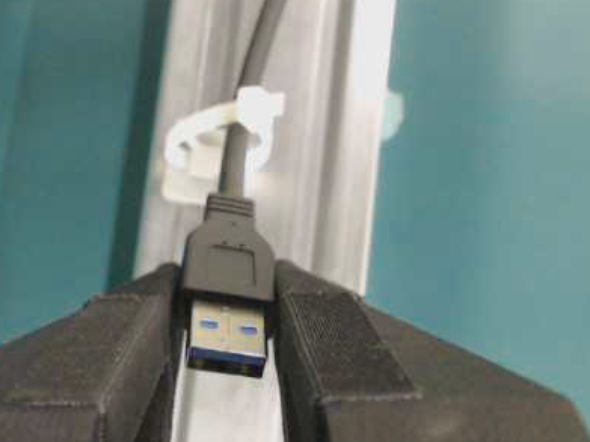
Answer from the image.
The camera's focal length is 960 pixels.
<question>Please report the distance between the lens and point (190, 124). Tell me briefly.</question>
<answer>Around 8.1 inches.</answer>
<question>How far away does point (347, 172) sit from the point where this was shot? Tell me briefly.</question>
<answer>Depth: 10.1 inches.</answer>
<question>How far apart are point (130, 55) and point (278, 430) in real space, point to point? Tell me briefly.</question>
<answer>About 4.6 inches apart.</answer>
